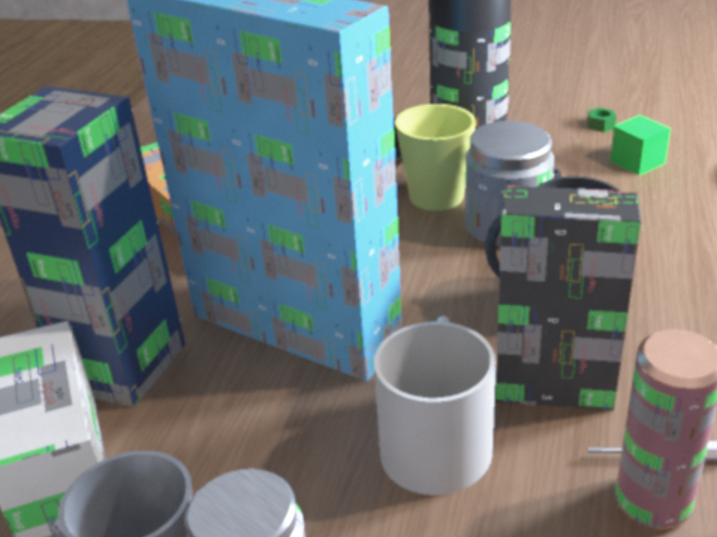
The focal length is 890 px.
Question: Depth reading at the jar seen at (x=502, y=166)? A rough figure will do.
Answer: 80 cm.

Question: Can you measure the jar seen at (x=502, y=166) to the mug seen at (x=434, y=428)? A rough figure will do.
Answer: 31 cm.

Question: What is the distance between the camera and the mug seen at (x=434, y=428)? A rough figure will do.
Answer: 57 cm.

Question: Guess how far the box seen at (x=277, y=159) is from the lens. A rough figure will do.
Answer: 64 cm.

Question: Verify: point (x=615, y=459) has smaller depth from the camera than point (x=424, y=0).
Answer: Yes.

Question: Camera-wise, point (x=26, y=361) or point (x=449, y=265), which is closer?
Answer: Point (x=26, y=361).

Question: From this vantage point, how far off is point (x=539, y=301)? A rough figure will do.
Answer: 62 cm.

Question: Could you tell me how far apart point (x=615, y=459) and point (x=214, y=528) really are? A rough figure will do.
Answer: 30 cm.

